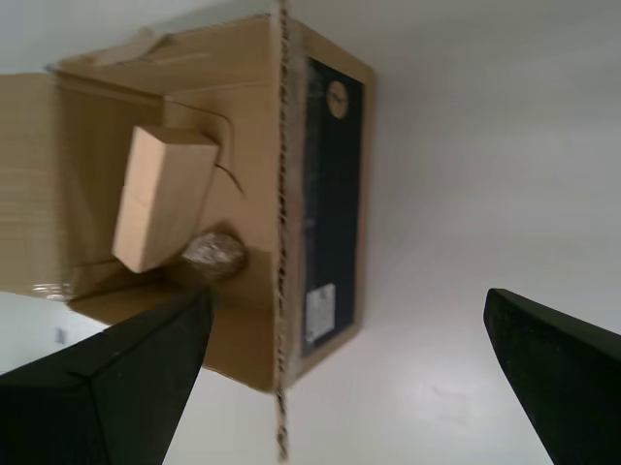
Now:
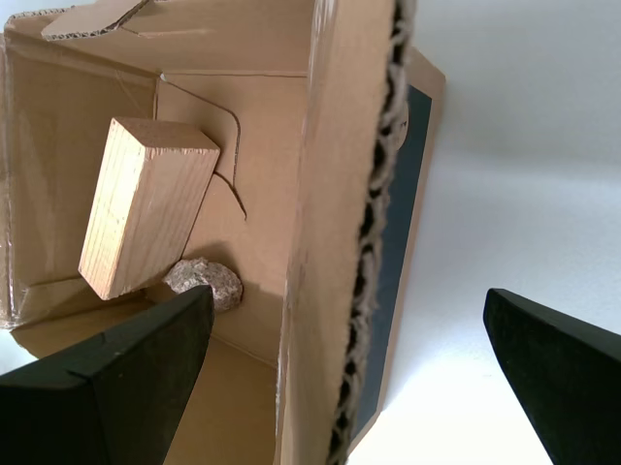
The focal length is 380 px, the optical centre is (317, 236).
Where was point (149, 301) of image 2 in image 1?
[169, 282]
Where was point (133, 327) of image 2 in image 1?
on the gripper
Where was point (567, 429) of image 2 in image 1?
on the gripper
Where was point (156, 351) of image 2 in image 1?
on the gripper
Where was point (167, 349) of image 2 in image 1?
on the gripper
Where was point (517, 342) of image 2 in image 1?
on the gripper
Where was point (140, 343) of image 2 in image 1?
on the gripper
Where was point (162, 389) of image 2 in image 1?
on the gripper
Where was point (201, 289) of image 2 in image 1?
on the gripper
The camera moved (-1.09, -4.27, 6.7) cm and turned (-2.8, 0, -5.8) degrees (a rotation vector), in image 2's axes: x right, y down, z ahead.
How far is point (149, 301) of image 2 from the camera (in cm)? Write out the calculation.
In image 1: (169, 282)
Lens distortion: small
With the camera's turn undone = (169, 282) rotated by (2.8, 0, 5.8) degrees = (167, 248)
Shift in y = 248 - 301 = -53 px
Pixels from centre = 248 - 236 = 12 px
Depth = (focal length * move down - pixels from centre * move ahead) / shift = (380 * (-4.27) - 12 * 6.7) / (-53) = (-1622.6 - 80.4) / (-53) = -1703 / (-53) = 32.1 cm
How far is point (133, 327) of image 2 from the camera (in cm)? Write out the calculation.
In image 1: it moves with the camera, so can't triangulate
Depth by eye ≈ 7.6 cm
